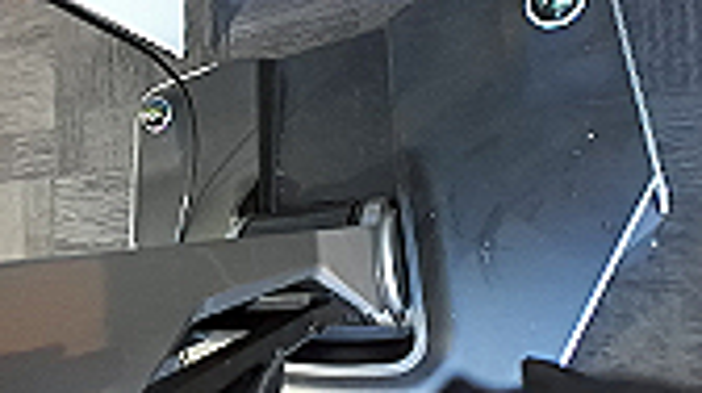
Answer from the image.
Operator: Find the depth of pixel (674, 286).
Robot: 55.3 cm
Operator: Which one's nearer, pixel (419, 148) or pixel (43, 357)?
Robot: Pixel (43, 357)
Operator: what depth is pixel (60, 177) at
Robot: 102.9 cm
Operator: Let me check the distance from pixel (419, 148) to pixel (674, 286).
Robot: 48.3 cm
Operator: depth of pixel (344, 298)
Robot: 28.1 cm
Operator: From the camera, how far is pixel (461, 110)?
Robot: 40.4 cm
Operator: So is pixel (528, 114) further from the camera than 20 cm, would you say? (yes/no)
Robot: Yes
